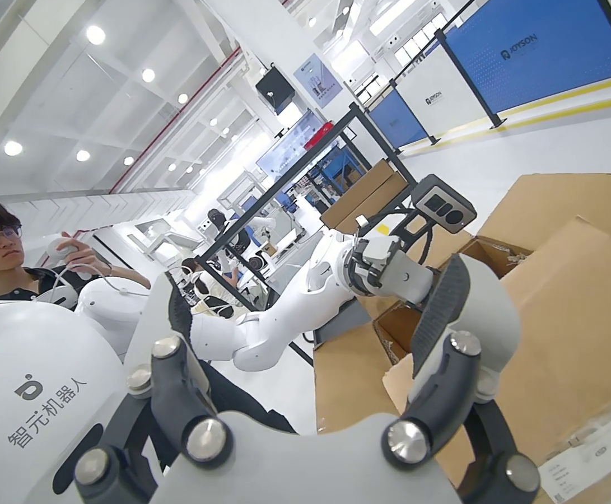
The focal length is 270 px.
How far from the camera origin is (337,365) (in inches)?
16.75

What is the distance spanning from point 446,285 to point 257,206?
34.54 inches

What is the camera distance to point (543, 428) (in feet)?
0.644

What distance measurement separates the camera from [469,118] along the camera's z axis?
2.316m

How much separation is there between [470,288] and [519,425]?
0.224 meters

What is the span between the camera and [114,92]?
4.058 meters

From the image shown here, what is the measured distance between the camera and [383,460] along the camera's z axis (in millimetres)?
56

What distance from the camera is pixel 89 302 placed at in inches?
16.87

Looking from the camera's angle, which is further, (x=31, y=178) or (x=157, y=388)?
(x=31, y=178)

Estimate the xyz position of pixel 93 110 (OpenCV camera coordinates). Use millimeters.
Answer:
(-3162, -2085, 3978)

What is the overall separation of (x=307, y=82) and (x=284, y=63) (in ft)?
1.309

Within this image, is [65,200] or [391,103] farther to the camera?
[65,200]

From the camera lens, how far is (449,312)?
0.266 feet

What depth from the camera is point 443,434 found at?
6.1 cm

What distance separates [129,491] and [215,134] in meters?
6.049

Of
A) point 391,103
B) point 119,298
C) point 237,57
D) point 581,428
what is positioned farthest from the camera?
point 237,57

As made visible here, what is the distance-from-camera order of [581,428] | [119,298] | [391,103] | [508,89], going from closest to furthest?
[581,428] → [119,298] → [508,89] → [391,103]

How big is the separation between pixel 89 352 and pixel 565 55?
2459 millimetres

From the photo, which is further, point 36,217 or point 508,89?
point 36,217

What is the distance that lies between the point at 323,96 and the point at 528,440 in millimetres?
3828

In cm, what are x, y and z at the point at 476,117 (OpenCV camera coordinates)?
(152.4, -118.7, 223.5)

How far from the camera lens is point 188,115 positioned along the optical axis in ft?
16.319

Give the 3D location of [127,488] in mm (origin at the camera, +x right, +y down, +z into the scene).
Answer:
(-38, 50, 58)
